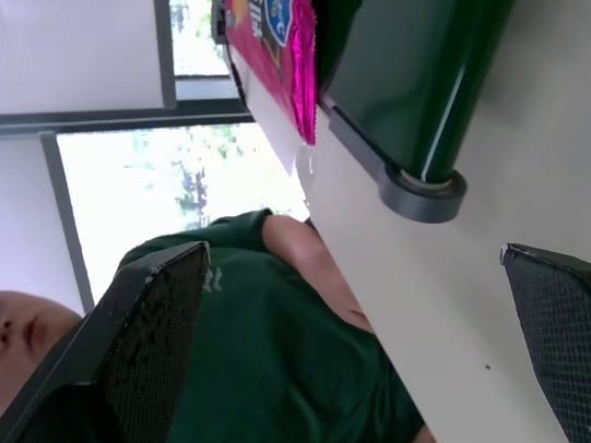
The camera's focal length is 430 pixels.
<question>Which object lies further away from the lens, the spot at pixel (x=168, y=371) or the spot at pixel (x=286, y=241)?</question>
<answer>The spot at pixel (x=286, y=241), I'd say.</answer>
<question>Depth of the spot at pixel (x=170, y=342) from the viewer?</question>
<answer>Estimated at 7.9 cm.</answer>
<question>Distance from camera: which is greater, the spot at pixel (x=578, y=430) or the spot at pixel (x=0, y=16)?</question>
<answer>The spot at pixel (x=0, y=16) is deeper.</answer>
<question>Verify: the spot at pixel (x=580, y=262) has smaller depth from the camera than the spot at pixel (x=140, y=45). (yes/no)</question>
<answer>Yes</answer>
